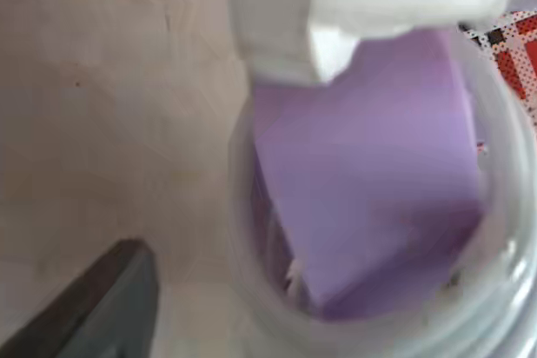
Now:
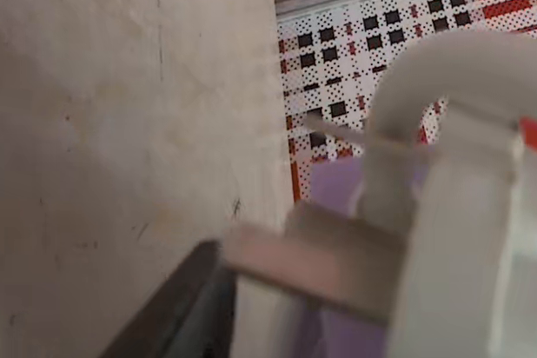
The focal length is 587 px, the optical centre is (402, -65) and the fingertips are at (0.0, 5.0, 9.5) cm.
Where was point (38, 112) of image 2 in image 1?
[45, 81]
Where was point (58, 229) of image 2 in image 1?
[77, 189]
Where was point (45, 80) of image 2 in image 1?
[49, 50]
